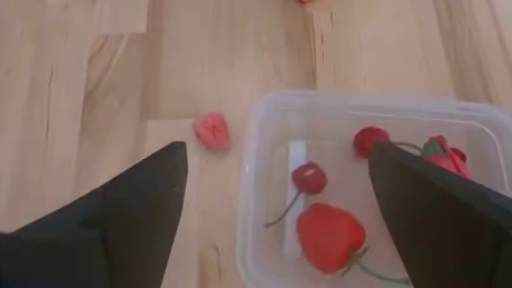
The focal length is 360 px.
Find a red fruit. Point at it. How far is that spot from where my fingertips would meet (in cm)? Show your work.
Where the fingertips would meet: at (285, 153), depth ≈ 10.9 cm
Red fruit: at (331, 231), depth ≈ 22.4 cm
Ahead = object depth - fingertip depth = 22.4 - 10.9 = 11.5 cm
Right of the fingertips ≈ 4.0 cm
Down from the fingertips ≈ 6.9 cm
Distance = sqrt(ahead^2 + right^2 + down^2) = sqrt(11.5^2 + 4.0^2 + 6.9^2) = 14.0 cm
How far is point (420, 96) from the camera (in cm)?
28.4
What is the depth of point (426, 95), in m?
0.28
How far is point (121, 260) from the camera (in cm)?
6.3
